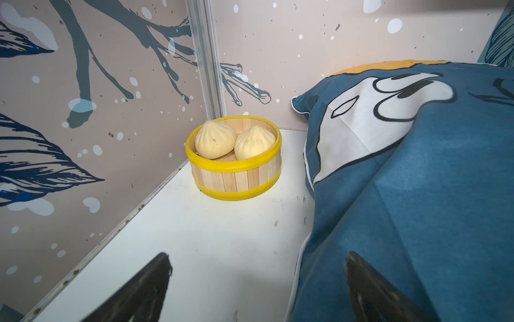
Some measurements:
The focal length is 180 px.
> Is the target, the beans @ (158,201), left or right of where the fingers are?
no beans in view
